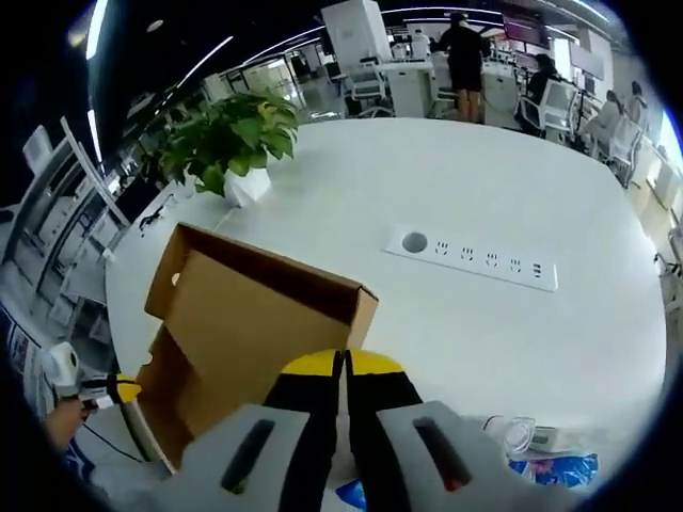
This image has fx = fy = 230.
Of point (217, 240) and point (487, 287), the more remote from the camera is point (487, 287).
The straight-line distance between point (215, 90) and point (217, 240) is 6322mm.
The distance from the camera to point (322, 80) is 3824mm.
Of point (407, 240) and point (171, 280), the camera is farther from point (407, 240).
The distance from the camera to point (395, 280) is 317mm.
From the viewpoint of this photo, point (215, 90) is 3896mm away.
